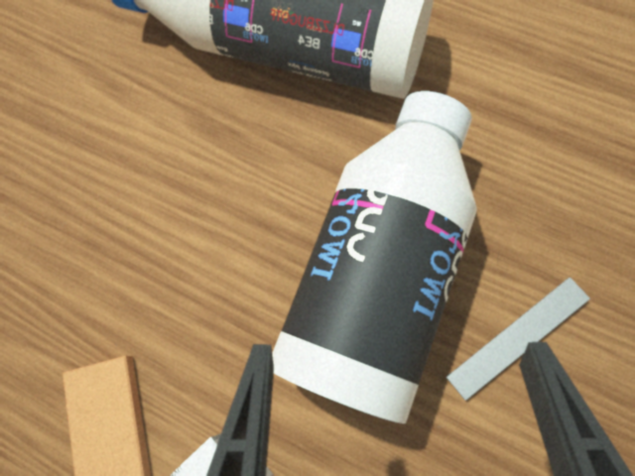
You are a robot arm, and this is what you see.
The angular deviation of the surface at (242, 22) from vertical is 40 deg.
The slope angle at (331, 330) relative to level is 14 deg.
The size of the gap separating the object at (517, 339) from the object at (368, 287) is 2cm.
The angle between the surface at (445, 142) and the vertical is 46 deg.
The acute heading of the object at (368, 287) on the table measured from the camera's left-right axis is 69 deg.
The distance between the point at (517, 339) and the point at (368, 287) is 8cm.
